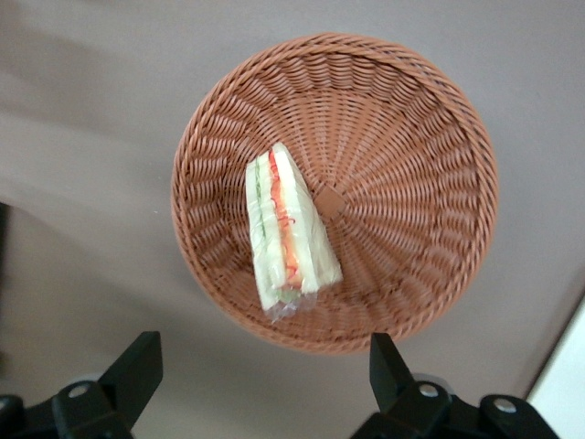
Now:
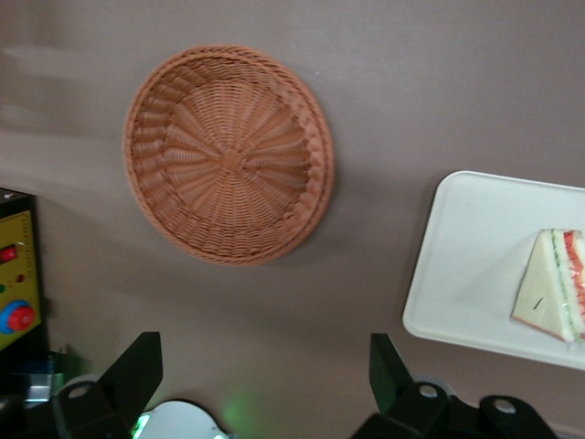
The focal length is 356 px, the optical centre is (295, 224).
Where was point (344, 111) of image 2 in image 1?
[499, 160]
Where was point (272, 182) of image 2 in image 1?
[380, 240]
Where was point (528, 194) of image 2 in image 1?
out of view
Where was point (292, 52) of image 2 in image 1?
[446, 69]
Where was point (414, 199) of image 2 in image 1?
[565, 289]
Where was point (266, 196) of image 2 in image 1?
[366, 257]
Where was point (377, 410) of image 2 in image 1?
on the gripper
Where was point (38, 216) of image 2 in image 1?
[10, 235]
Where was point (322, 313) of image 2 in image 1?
hidden
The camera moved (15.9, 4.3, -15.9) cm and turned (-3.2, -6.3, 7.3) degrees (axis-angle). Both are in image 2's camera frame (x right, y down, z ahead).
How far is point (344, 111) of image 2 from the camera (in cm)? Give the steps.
Match in image 1: (499, 160)
Lens distortion: small
Corrected for the turn = (499, 160) rotated by (3.2, 6.3, -7.3) degrees = (546, 103)
Disparity in x = 546 - 344 = 202 px
Pixels from centre = 546 - 295 = 251 px
Depth = (focal length * move right - pixels from centre * move ahead) / disparity = (356 * 15.9 - 251 * (-15.9)) / 202 = (5660.4 - (-3990.9)) / 202 = 9651.3 / 202 = 47.8 cm
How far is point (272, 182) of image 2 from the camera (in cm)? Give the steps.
Match in image 1: (380, 240)
Lens distortion: small
Corrected for the turn = (380, 240) rotated by (3.2, 6.3, -7.3) degrees = (423, 207)
Disparity in x = 423 - 272 = 151 px
Pixels from centre = 423 - 295 = 128 px
Depth = (focal length * move right - pixels from centre * move ahead) / disparity = (356 * 15.9 - 128 * (-15.9)) / 151 = (5660.4 - (-2035.2)) / 151 = 7695.6 / 151 = 51.0 cm
